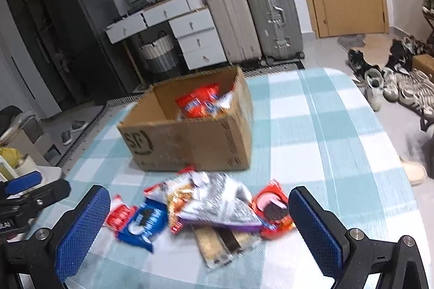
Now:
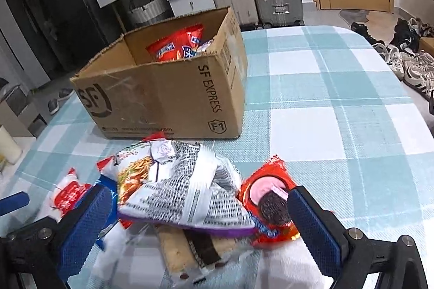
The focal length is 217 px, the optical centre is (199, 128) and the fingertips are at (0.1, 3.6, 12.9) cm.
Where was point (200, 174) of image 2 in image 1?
[228, 192]
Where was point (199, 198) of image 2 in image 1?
[228, 206]
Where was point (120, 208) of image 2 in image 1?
[177, 215]
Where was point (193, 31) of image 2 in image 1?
[211, 89]
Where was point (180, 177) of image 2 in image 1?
[215, 195]
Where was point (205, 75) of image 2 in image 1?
[226, 128]
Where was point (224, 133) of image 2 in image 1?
[238, 166]
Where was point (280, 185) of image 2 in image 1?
[277, 199]
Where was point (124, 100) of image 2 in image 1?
[164, 144]
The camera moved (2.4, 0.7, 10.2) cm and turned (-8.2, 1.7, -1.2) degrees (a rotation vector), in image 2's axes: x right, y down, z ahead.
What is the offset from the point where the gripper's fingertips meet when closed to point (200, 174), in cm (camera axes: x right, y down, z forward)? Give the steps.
Match in image 1: (228, 192)
Lens distortion: small
Without the rotation = (228, 192) rotated by (8.2, -1.7, 1.2) degrees = (220, 160)
Shift in x = 220 − 200 = 20 px
Pixels from centre = 220 − 199 = 21 px
Depth = (focal length × move right − pixels from centre × move ahead) ÷ shift = (217 × 2.4 − 21 × 10.2) ÷ 20 = (520.8 − 214.2) ÷ 20 = 306.6 ÷ 20 = 15.3 cm
Right of the camera = (x − centre x) × depth ÷ focal length = (200 − 199) × 15.3 ÷ 217 = 0.1 cm
Down from the camera = (y − centre y) × depth ÷ focal length = (174 − 128) × 15.3 ÷ 217 = 3.2 cm
From the fingertips = (right, down, depth) − fingertips = (0.1, 3.2, 15.3) − (0.1, 3.6, 12.9) = (0.0, -0.4, 2.4) cm
Between the fingers? no
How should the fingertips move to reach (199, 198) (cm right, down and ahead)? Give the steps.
Match in image 1: (228, 206)
Lens distortion: too large to triangulate
Estimated depth ≈ 13.9 cm
Right of the camera = (x − centre x) × depth ÷ focal length = (199 − 199) × 13.9 ÷ 217 = 0.0 cm
Down from the camera = (y − centre y) × depth ÷ focal length = (198 − 128) × 13.9 ÷ 217 = 4.5 cm
From the fingertips = (right, down, depth) − fingertips = (0.0, 4.5, 13.9) − (0.1, 3.6, 12.9) = (-0.1, 0.9, 1.0) cm
Between the fingers? maybe
